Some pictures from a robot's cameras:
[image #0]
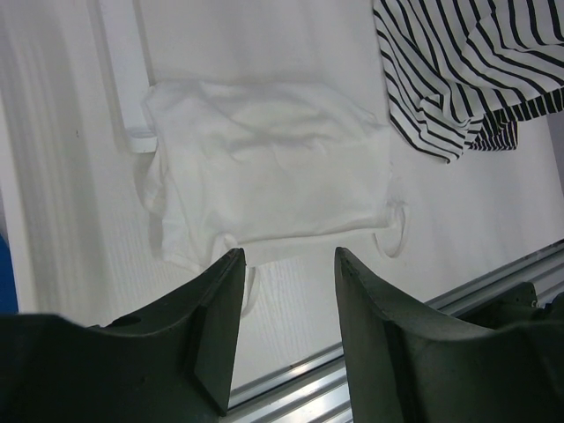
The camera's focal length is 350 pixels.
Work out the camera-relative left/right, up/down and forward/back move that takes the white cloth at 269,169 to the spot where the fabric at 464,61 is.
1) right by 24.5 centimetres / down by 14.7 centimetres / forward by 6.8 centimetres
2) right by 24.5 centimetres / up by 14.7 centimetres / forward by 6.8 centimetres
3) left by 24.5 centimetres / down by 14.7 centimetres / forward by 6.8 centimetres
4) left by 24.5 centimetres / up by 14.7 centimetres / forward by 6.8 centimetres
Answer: 2
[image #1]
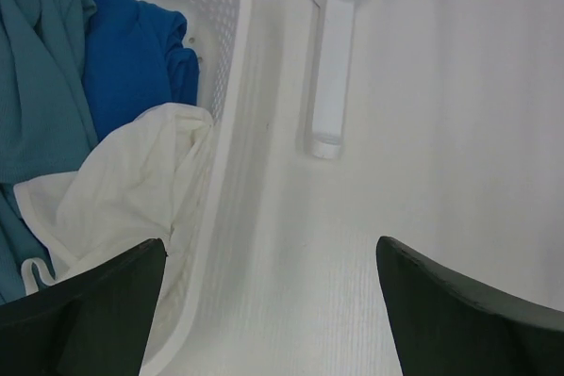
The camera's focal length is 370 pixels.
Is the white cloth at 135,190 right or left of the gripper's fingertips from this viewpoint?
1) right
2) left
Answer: 2
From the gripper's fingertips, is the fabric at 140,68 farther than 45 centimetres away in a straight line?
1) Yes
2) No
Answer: 2
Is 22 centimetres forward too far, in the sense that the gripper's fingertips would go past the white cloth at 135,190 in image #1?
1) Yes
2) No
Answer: 1
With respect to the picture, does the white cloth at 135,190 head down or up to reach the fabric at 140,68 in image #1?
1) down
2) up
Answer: 2
